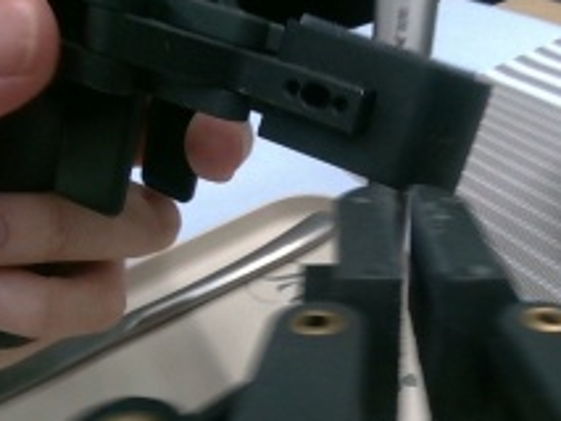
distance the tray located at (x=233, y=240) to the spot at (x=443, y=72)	21 cm
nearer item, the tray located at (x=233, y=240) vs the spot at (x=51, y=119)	The spot at (x=51, y=119)
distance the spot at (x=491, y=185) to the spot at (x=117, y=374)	21 cm
